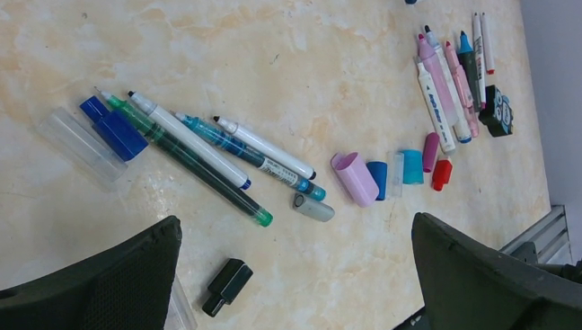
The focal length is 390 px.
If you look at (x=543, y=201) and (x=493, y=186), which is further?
(x=543, y=201)

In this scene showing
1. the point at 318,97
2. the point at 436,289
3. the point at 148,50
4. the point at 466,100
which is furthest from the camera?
the point at 466,100

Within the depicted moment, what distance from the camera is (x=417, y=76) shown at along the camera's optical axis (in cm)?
40.1

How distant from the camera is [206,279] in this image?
221 millimetres

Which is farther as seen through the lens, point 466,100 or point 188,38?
point 466,100

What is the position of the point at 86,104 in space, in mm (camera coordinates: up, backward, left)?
(28, -180, 94)

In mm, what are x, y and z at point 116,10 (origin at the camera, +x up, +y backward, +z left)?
(80, -203, 91)

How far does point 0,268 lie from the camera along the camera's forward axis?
0.525 ft

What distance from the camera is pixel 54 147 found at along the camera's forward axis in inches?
7.00

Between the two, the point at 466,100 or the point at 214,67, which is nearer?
the point at 214,67

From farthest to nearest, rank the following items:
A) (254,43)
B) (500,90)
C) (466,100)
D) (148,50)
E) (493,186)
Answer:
(500,90) → (493,186) → (466,100) → (254,43) → (148,50)

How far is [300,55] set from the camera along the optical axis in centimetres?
29.0

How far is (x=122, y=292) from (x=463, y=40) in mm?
482

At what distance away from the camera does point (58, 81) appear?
182 mm

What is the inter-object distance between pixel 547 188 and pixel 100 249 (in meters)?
0.728

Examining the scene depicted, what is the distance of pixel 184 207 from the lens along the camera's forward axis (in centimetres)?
21.6

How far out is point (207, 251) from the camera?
0.732 feet

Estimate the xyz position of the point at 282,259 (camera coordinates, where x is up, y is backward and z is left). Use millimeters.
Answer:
(-63, -259, 6)

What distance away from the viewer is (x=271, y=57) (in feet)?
0.889

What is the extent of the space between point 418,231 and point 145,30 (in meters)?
0.174

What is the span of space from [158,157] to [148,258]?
0.105m

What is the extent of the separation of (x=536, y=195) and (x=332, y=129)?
19.40 inches

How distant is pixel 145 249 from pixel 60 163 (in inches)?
3.77
